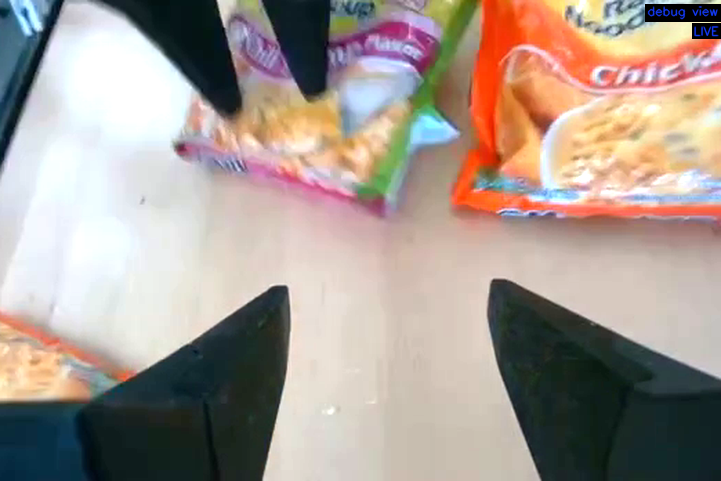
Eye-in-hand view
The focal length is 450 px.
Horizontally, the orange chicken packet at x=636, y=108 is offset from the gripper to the right.
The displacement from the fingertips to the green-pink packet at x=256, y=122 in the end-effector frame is 2.0 in to the left, 1.2 in up and 4.2 in forward.
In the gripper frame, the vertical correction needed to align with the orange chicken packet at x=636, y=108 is 1.7 in up.
